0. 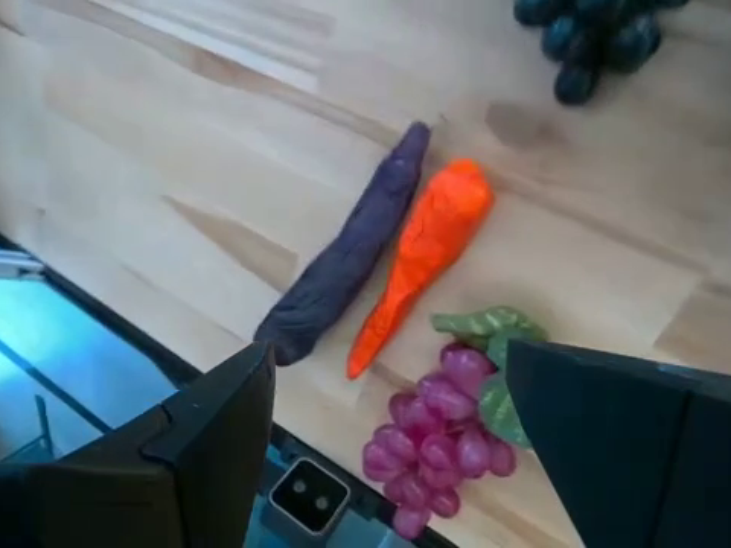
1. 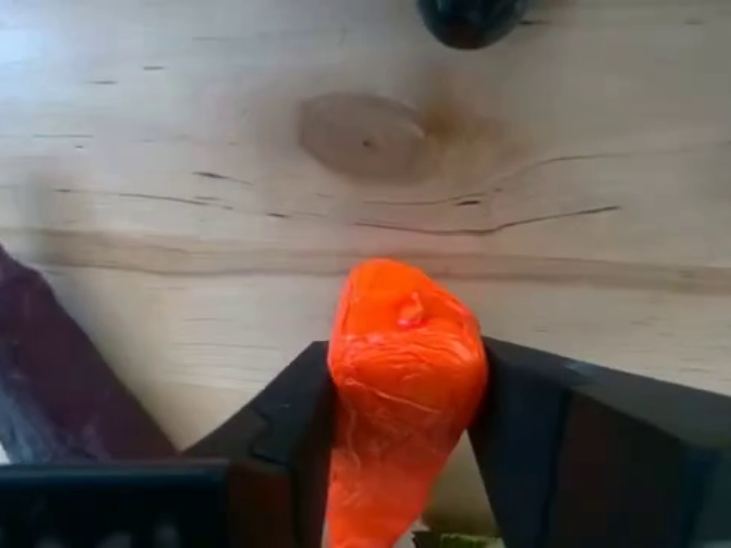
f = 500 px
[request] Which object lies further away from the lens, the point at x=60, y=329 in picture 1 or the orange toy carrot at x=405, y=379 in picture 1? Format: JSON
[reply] {"estimate": "point at x=60, y=329 in picture 1"}
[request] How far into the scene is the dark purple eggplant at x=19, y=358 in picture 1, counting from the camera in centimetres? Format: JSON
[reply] {"estimate_cm": 10.6}
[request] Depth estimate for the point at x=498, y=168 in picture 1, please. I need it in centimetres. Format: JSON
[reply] {"estimate_cm": 9.4}
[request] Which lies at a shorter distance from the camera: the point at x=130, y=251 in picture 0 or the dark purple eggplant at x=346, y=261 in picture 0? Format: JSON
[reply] {"estimate": "dark purple eggplant at x=346, y=261 in picture 0"}
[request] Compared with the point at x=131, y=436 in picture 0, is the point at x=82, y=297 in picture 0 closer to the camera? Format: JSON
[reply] {"estimate": false}
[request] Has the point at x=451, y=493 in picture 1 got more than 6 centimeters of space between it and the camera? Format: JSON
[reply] {"estimate": true}
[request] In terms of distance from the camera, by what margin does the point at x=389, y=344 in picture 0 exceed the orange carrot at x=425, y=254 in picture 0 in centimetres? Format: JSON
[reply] {"estimate_cm": 5.5}
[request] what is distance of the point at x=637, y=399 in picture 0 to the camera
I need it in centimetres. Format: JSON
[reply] {"estimate_cm": 7.1}
